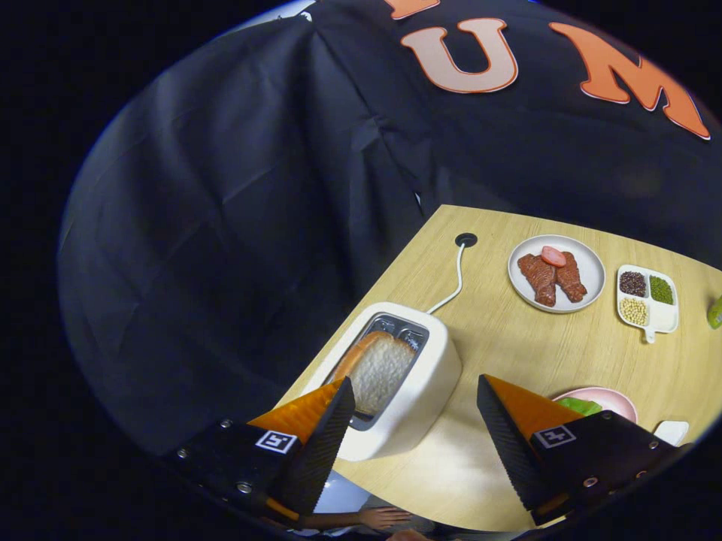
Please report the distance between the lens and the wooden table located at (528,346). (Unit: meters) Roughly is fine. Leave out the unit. 0.31
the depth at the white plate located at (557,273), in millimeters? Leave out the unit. 354
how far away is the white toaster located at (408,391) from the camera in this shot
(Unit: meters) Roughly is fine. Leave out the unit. 0.20
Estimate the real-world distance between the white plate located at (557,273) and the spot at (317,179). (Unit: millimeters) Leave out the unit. 755
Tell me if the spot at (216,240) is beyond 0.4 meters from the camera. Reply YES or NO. YES.
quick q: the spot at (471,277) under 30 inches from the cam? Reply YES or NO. YES.
